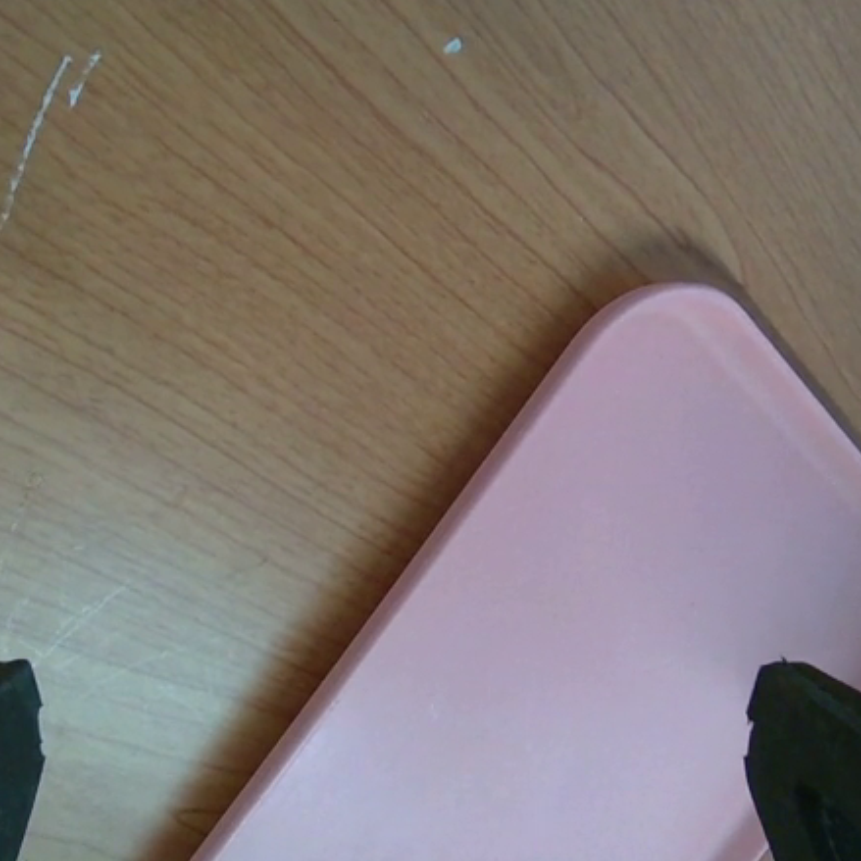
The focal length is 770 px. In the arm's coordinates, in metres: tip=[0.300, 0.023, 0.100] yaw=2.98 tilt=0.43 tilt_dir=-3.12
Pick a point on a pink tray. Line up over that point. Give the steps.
Pink tray: at (528, 728)
Going straight down, the gripper lands at: (231, 463)
Error right in the image ≈ 0.083 m
Error up in the image ≈ -0.102 m
Image right, in the arm's axes = (cos(yaw), sin(yaw)) = (cos(2.98), sin(2.98)) = (-0.987, 0.161)
Image up, in the arm's axes = (-sin(yaw), cos(yaw)) = (-0.161, -0.987)
Move = error right * image right + error up * image up = 0.083 * (-0.987, 0.161) + (-0.102) * (-0.161, -0.987) = (-0.065, 0.114) m
New position = tip + move = (0.300, 0.023) + (-0.065, 0.114) = (0.235, 0.137) m
Distance to move = sqrt((-0.065)^2 + 0.114^2) = 0.131 m
Already lined up (within 0.02 m)? 0.131 >= 0.02, so no
